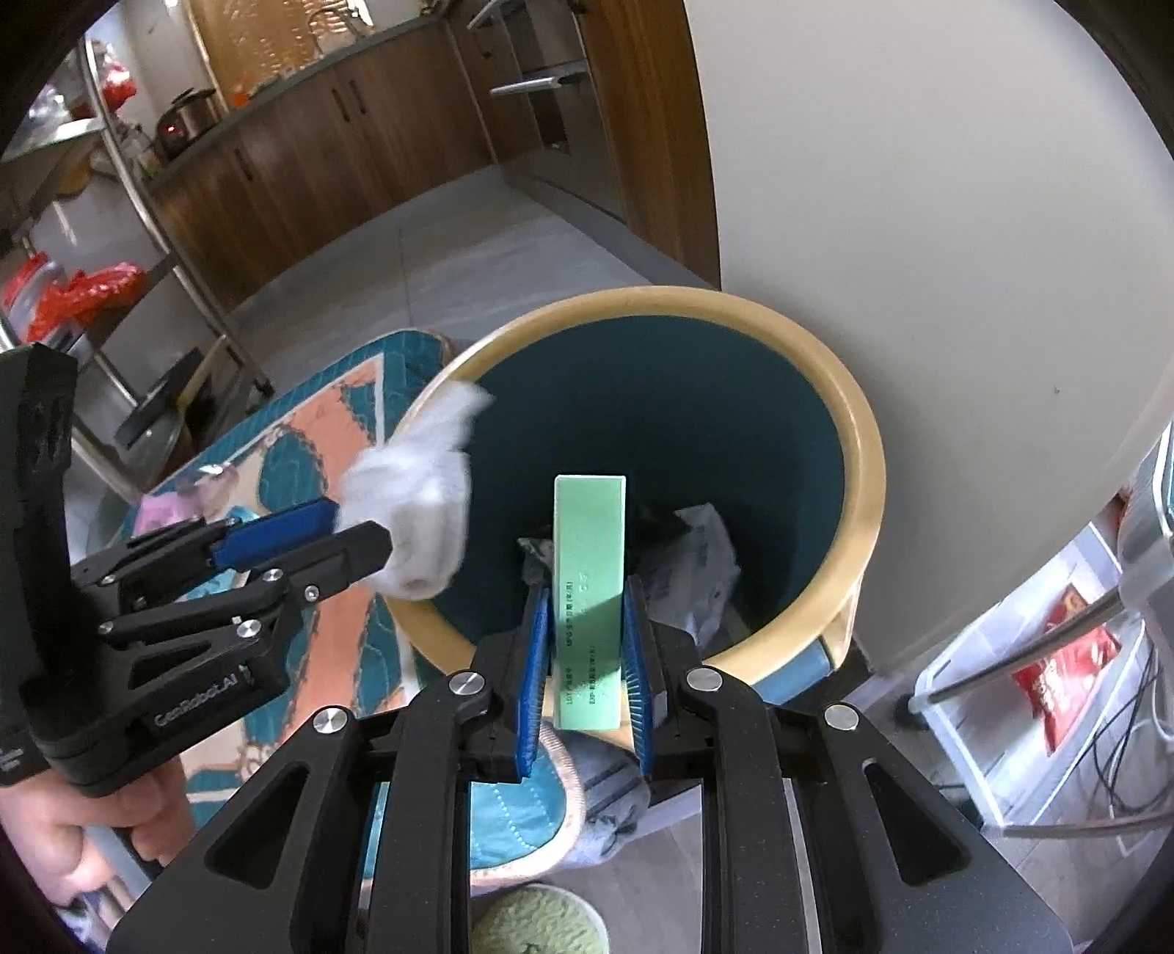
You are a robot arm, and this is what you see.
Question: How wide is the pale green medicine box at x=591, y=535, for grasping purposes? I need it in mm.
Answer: Close to 17 mm.

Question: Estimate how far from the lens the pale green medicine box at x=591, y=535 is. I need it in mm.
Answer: I'd say 111 mm.

